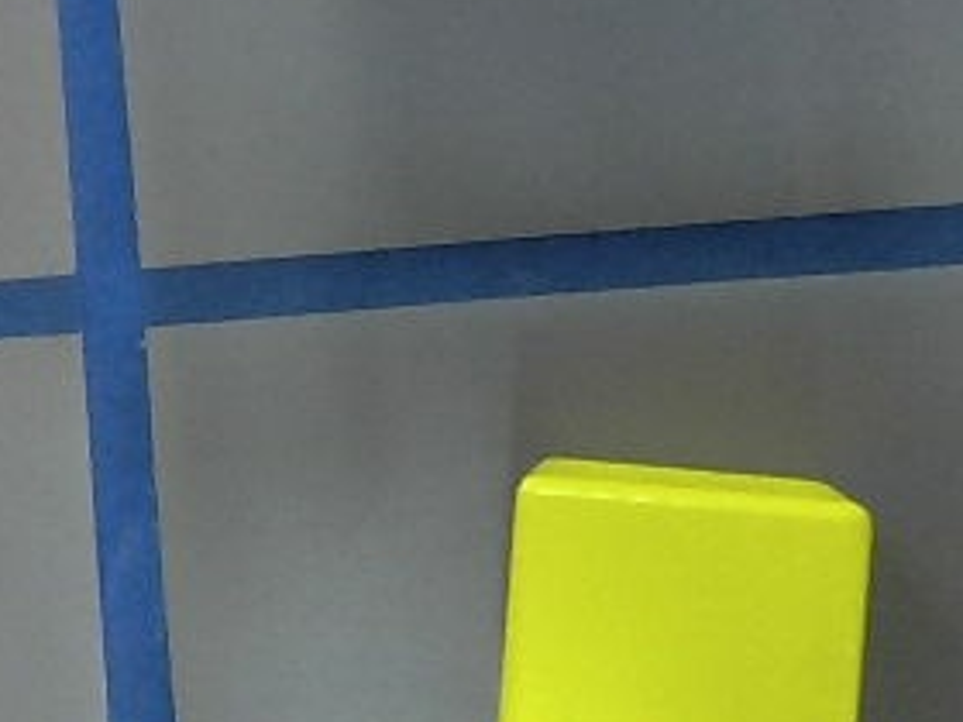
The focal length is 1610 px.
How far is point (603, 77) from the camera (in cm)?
27.3
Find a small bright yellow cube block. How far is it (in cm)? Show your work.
Location: (686, 651)
Opposite edges: (503, 638), (866, 673)
Apparent span = √((866 - 503)² + (673 - 638)²) = 365 px
Physical span ≈ 5.1 cm
Distance = focal length × physical span / apparent span = 1610 × 5.1 / 365 = 22.5 cm
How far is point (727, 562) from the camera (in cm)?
22.6
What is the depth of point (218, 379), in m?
0.28
